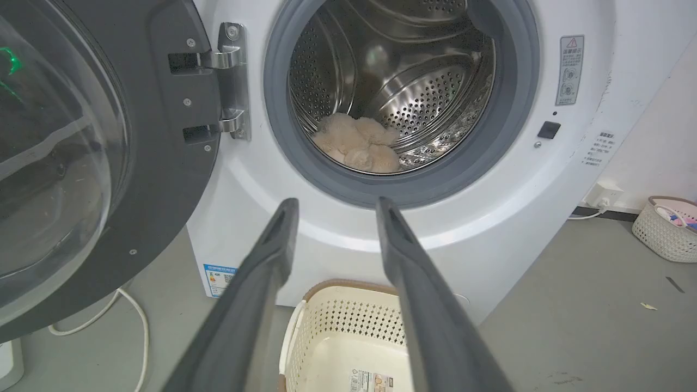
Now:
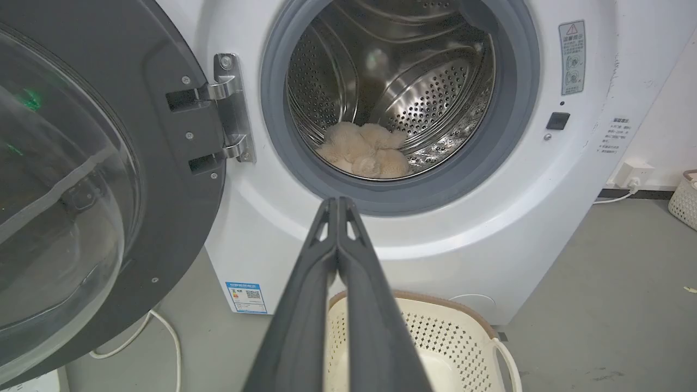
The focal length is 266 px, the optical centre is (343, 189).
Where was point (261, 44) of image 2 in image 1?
[271, 19]
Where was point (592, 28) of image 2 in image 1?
[590, 43]
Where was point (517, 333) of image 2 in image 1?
[490, 334]
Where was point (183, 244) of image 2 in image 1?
[167, 217]
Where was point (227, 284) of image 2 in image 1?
[205, 266]
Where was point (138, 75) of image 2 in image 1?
[142, 31]
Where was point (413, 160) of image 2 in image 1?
[402, 160]
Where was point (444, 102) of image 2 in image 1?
[437, 106]
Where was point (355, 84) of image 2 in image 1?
[353, 78]
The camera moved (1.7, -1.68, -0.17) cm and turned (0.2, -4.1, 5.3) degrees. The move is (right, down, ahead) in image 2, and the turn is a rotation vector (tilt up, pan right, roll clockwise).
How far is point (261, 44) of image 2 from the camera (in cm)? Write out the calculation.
Match in image 1: (271, 19)
Lens distortion: small
With the camera's turn undone = (271, 19) rotated by (-0.2, 4.1, -5.3) degrees = (276, 30)
Parallax in x = 276 - 261 = 15 px
Pixels from centre = 276 - 343 = -67 px
Depth = (focal length × move right - pixels from centre × move ahead) / parallax = (266 × 1.7 - (-67) × (-0.17)) / 15 = (452.2 - 11.39) / 15 = 440.81 / 15 = 29.4 cm
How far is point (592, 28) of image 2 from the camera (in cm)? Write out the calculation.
Match in image 1: (590, 43)
Lens distortion: too large to triangulate
Depth by eye ≈ 26.7 cm
